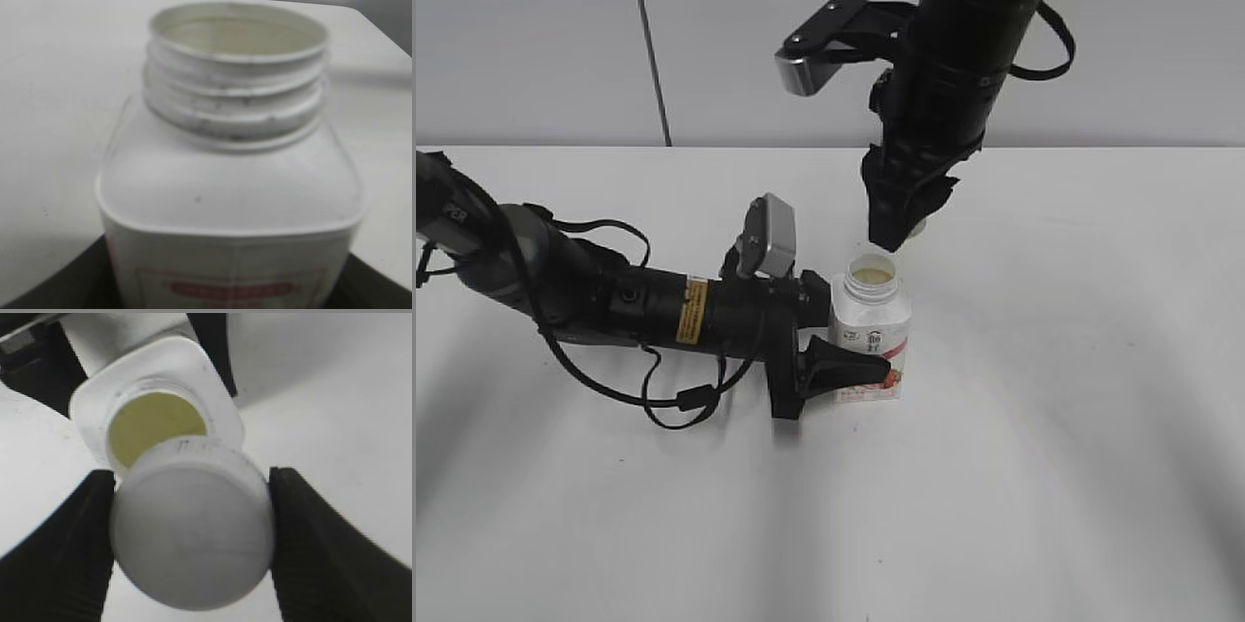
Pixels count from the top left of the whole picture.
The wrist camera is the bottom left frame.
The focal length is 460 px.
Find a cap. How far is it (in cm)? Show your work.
Position in the image: (193, 535)
Edges: (192, 437), (192, 609)
Apparent size = 609 - 437 = 172 px
True size ≈ 3.9 cm
Distance from the camera = focal length × true size / apparent size = 460 × 3.9 / 172 = 10.4 cm
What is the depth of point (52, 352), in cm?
19.2
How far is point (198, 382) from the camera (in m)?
0.167
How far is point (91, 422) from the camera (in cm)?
17.1
